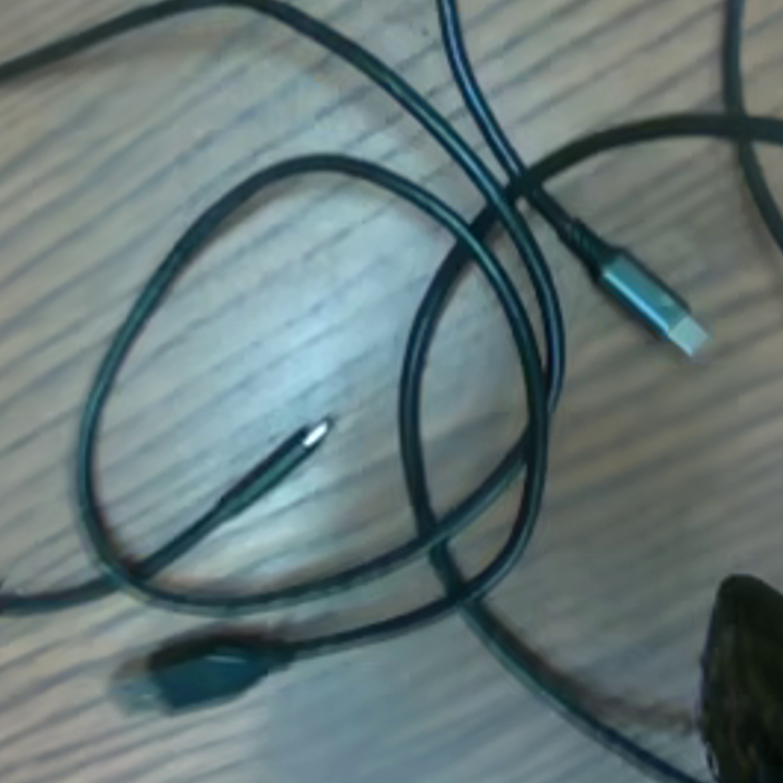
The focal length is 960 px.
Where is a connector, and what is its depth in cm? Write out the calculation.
Pixel: (201, 669)
Opposite edges: (113, 695), (285, 646)
Size in pixels = sqrt((285 - 113)^2 + (695 - 646)^2) = 179 px
Physical size: about 4.9 cm
Distance from the camera = focal length * physical size / size in pixels = 960 * 4.9 / 179 = 26.3 cm
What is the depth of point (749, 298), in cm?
24.1
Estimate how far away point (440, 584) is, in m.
0.245
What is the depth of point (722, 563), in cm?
23.8
